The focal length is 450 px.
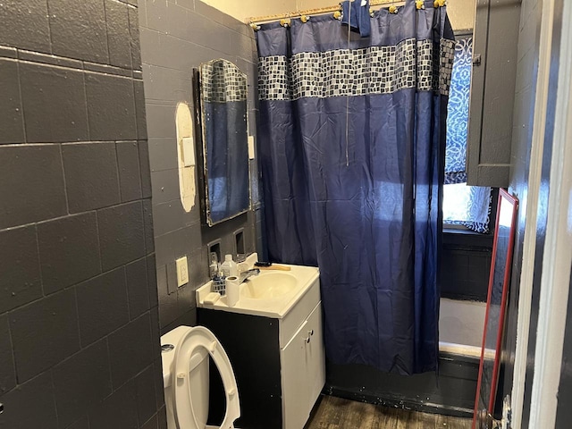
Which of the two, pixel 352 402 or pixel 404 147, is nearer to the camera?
pixel 404 147

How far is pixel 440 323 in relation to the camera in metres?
3.14

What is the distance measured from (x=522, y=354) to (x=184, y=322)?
1.60m

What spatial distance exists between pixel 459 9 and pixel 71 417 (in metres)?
3.18

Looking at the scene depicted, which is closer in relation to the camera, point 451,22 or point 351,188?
point 351,188

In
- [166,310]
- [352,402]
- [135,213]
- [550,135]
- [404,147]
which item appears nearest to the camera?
[550,135]

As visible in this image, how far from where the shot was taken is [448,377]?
8.43 ft

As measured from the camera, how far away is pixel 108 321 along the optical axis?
106cm

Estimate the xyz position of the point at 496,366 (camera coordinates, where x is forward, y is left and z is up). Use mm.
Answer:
(1607, -754, -546)

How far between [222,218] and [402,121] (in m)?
1.05

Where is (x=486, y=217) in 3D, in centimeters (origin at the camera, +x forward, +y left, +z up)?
(316, -141, -2)

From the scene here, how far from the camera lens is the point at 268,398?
2.12 metres

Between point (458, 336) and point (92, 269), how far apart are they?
2.65m

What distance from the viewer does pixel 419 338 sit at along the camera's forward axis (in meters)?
2.52

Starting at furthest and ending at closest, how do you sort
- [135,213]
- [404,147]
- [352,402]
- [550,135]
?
[352,402] > [404,147] > [135,213] > [550,135]

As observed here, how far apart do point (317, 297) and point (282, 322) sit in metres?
0.58

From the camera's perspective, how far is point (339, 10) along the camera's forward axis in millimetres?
2369

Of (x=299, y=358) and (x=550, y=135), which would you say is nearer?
(x=550, y=135)

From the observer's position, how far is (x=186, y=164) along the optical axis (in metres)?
2.00

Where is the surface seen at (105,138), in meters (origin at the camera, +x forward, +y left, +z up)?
(1.03, 0.41, 0.17)

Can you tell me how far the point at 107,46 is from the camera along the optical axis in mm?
1021

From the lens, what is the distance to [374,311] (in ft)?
8.42

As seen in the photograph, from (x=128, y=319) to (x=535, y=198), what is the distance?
0.93 metres
